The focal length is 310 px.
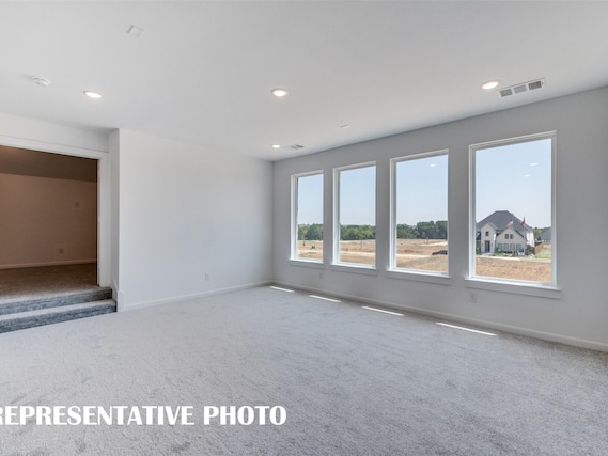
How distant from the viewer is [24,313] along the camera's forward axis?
3.97 m

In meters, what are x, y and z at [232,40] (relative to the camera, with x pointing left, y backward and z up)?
(0.54, -2.35, 1.42)

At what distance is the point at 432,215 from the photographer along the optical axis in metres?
4.56

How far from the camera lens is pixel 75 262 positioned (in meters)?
8.19

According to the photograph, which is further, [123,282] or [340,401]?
[123,282]

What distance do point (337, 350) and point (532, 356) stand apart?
74.3 inches

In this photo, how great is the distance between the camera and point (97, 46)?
243 cm

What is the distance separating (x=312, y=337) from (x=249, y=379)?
1110 mm

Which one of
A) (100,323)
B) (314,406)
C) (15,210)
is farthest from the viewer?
(15,210)

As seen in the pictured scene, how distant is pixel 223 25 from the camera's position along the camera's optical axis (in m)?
2.18

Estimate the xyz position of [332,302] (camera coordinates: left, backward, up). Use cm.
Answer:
(-47, -514, -123)

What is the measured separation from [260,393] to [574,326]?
11.0 ft

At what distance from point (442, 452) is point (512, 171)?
11.1ft

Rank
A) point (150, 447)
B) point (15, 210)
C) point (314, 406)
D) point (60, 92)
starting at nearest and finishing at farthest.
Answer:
point (150, 447)
point (314, 406)
point (60, 92)
point (15, 210)

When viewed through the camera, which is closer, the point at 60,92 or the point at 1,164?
the point at 60,92

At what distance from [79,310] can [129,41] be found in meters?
3.62

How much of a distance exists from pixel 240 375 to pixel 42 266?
7606 millimetres

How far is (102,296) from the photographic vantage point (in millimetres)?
4729

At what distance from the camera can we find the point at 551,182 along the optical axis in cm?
352

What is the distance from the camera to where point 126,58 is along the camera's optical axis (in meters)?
2.60

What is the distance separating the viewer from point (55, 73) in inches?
113

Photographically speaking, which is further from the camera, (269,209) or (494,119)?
(269,209)

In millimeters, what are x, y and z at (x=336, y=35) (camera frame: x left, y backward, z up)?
(-235, -2292, 1414)
